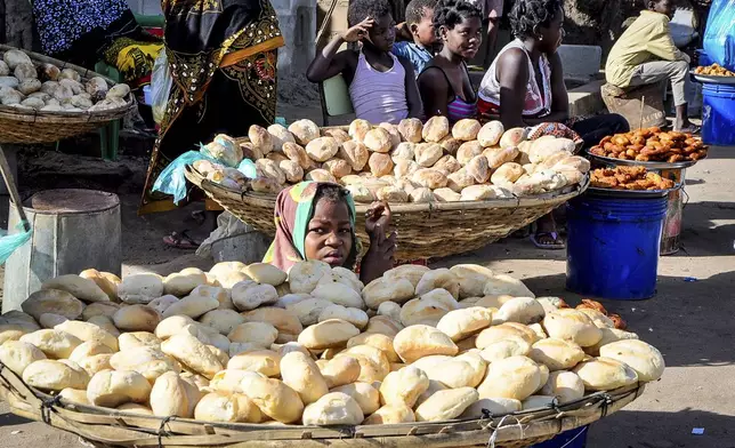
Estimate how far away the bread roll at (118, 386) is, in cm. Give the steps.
Edges: (87, 387), (150, 390)
Physical span: about 12.0 cm
Apparent span = sqrt((150 - 87)^2 + (390 - 387)^2) = 63 px
Focal length: about 1000 px
Distance = focal length * physical span / apparent span = 1000 * 12.0 / 63 = 190.5 cm
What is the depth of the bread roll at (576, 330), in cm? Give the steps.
Edges: (544, 317), (602, 335)
Physical span: about 13.5 cm
Apparent span = sqrt((602 - 544)^2 + (335 - 317)^2) = 61 px
Distance = focal length * physical span / apparent span = 1000 * 13.5 / 61 = 221.3 cm
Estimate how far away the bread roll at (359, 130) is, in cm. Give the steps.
Edges: (363, 119), (352, 139)
Physical span: about 11.1 cm
Apparent span = sqrt((363 - 352)^2 + (139 - 119)^2) = 23 px
Distance = focal length * physical span / apparent span = 1000 * 11.1 / 23 = 482.6 cm
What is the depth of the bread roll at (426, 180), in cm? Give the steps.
Edges: (413, 173), (447, 183)
Physical span: about 15.5 cm
Apparent span = sqrt((447 - 413)^2 + (183 - 173)^2) = 35 px
Distance = focal length * physical span / apparent span = 1000 * 15.5 / 35 = 442.9 cm
